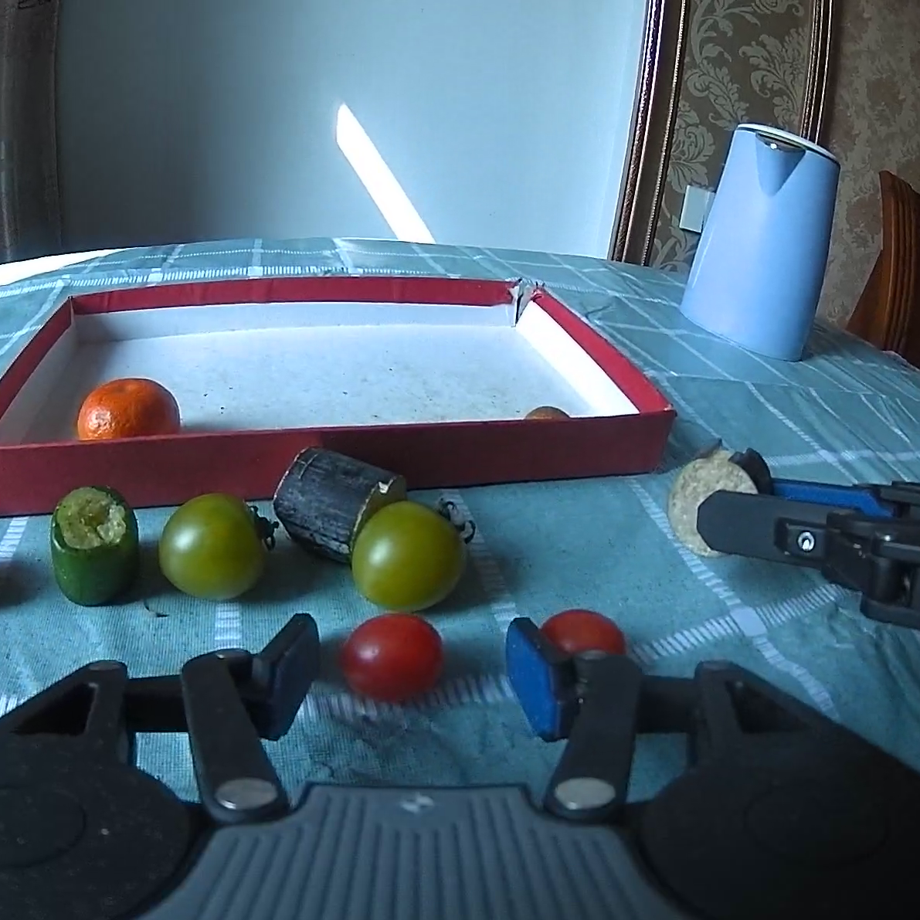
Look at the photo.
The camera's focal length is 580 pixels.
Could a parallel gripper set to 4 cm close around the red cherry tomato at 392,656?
Yes.

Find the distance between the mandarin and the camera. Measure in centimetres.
20.7

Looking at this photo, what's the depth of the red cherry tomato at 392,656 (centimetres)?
14.5

